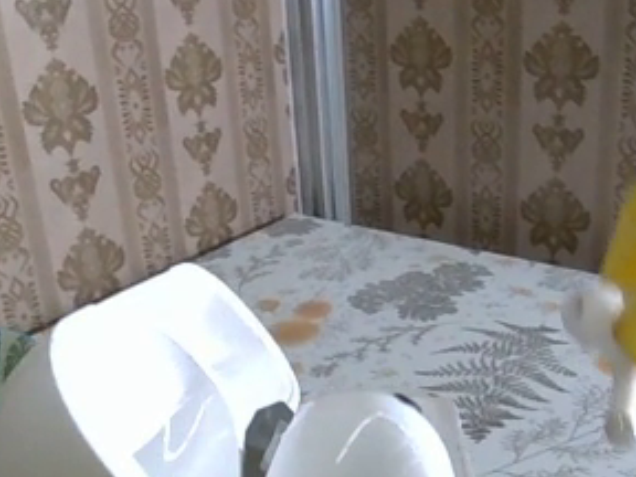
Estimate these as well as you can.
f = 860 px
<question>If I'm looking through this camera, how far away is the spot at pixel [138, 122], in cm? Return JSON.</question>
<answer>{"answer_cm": 74.1}</answer>
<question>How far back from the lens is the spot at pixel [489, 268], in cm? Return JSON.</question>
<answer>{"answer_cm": 73.1}</answer>
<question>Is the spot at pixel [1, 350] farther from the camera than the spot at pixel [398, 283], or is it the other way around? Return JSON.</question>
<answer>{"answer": "spot at pixel [398, 283]"}</answer>
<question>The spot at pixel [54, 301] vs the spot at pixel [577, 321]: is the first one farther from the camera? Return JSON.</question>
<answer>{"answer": true}</answer>
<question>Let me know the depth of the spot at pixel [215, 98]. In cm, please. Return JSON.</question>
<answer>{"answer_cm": 80.7}</answer>
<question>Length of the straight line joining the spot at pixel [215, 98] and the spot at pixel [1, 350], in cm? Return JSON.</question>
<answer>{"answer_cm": 34.3}</answer>
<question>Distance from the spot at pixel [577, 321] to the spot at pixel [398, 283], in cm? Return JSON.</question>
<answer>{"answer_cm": 55.0}</answer>
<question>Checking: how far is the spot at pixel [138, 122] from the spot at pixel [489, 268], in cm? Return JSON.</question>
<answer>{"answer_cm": 32.3}</answer>
